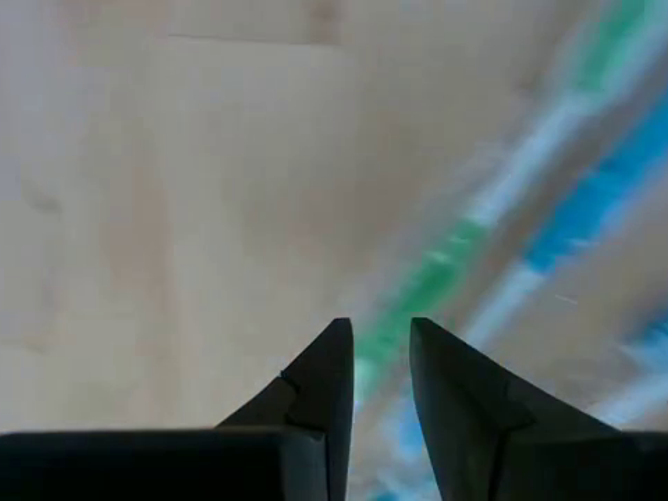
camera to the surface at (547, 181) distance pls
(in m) 0.115 m
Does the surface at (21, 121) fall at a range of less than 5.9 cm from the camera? nope
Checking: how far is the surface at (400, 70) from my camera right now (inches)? 4.3 in
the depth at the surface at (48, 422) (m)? 0.167 m
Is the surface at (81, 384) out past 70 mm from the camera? yep
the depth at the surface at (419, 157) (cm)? 11.6 cm
